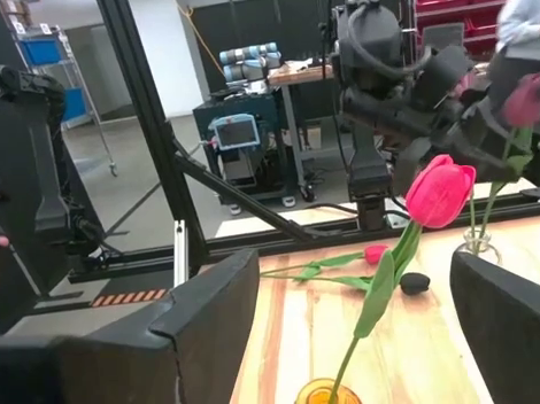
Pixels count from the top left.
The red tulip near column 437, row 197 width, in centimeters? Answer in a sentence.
The estimated width of the red tulip near column 437, row 197 is 3.3 centimeters.
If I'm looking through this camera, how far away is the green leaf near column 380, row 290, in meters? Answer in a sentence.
The distance from the camera to the green leaf near column 380, row 290 is 0.250 meters.
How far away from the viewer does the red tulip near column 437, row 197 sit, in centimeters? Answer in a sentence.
From where the picture was taken, the red tulip near column 437, row 197 is about 21.2 centimeters away.
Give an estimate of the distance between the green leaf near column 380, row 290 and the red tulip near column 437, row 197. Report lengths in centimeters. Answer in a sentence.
The green leaf near column 380, row 290 and the red tulip near column 437, row 197 sit about 7.8 centimeters from each other.
